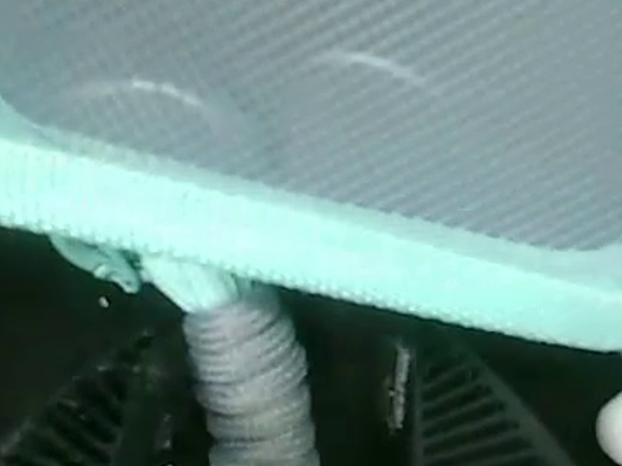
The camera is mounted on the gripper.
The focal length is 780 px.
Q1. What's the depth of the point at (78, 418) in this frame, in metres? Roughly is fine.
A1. 0.12 metres

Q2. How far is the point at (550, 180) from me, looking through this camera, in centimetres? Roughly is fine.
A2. 15 centimetres

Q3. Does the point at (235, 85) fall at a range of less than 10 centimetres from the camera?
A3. no

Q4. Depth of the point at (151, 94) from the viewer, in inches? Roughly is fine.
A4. 6 inches

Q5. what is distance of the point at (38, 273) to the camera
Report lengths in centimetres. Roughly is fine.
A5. 14 centimetres

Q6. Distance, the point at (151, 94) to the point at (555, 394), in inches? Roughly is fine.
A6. 4 inches

